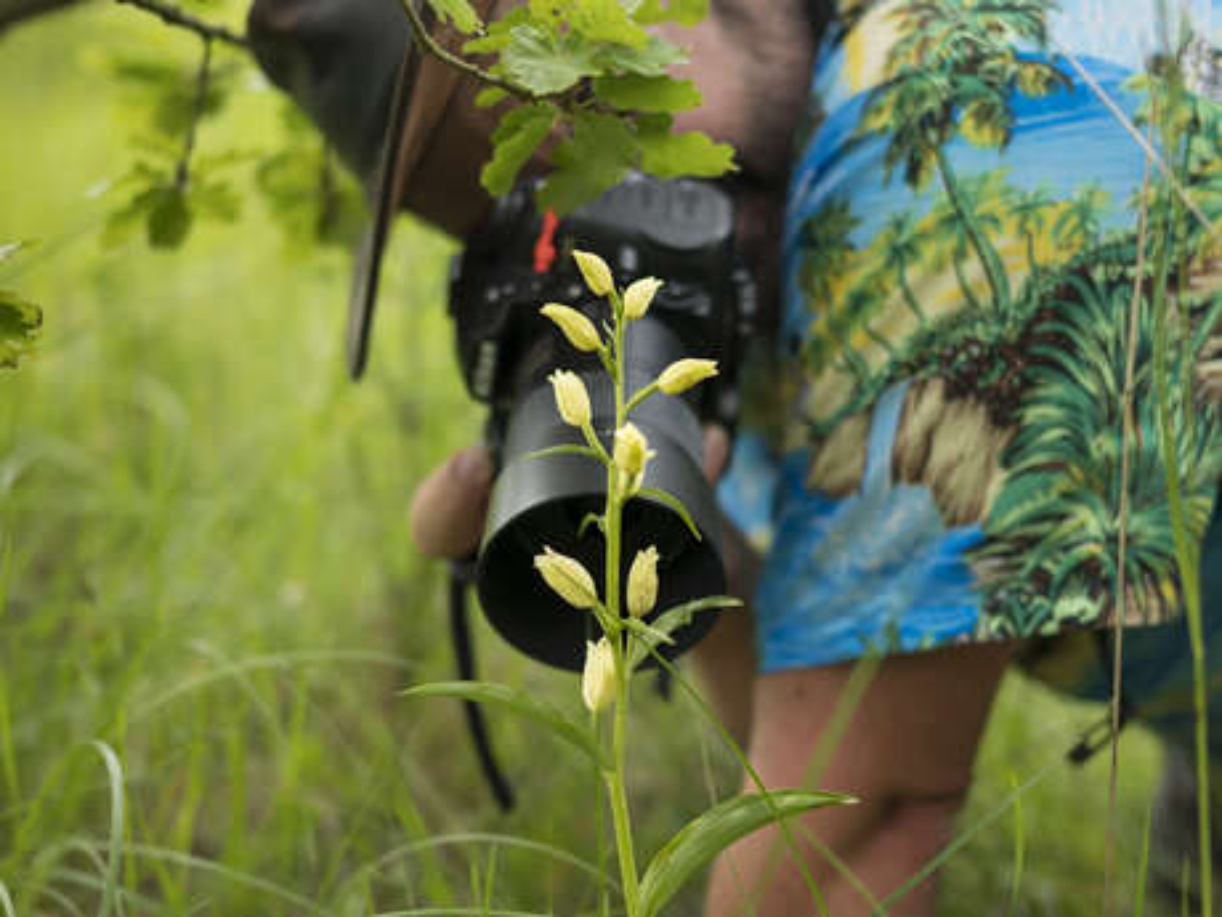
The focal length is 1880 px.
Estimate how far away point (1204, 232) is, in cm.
75.3
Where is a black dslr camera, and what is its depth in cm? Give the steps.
Position in the image: (529, 400)
Edges: (567, 665), (630, 176)
Size in pixels = sqrt((630 - 567)^2 + (665 - 176)^2) = 493 px
Real size ≈ 20.8 cm
Distance from the camera = focal length * real size / size in pixels = 1880 * 20.8 / 493 = 79.3 cm
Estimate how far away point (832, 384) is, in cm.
82.7
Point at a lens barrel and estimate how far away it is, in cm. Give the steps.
Position in the image: (583, 493)
Edges: (532, 655), (673, 333)
Size in pixels = sqrt((673 - 532)^2 + (655 - 333)^2) = 352 px
Real size ≈ 13.6 cm
Distance from the camera = focal length * real size / size in pixels = 1880 * 13.6 / 352 = 72.6 cm
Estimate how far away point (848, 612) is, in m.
0.810
